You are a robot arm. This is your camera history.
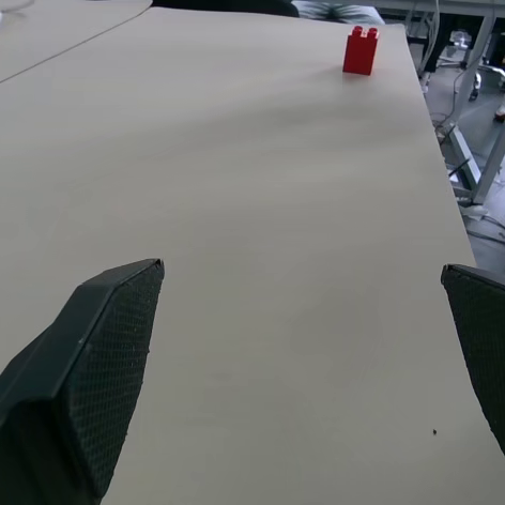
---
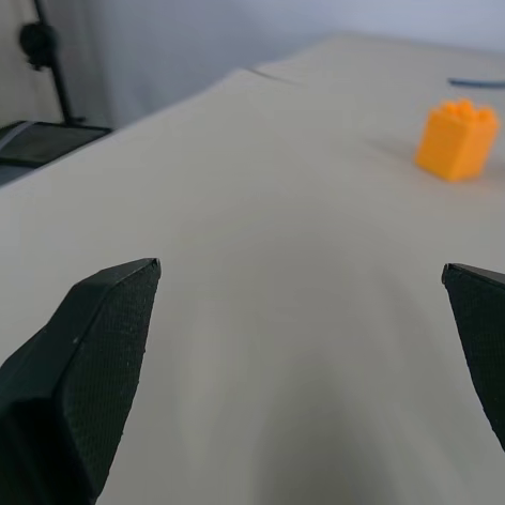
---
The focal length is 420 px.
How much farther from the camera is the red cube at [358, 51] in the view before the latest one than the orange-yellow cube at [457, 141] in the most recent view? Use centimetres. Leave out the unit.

20.1

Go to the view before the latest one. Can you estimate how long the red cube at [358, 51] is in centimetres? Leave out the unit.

4.9

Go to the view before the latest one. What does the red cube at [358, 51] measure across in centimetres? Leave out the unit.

3.5

